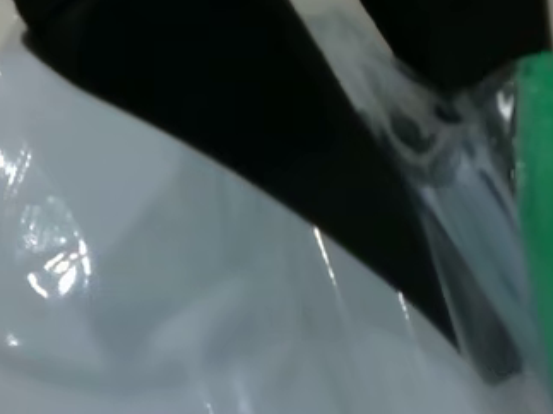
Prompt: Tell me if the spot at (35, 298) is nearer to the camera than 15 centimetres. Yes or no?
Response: No.

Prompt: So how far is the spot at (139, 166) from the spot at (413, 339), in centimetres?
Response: 8.5 centimetres.

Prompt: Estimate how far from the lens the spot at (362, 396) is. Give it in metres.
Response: 0.221 metres.

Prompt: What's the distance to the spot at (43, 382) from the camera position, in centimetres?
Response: 24.7 centimetres.

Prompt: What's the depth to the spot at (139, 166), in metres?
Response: 0.263 metres.

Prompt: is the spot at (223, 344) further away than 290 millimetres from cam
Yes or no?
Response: No.

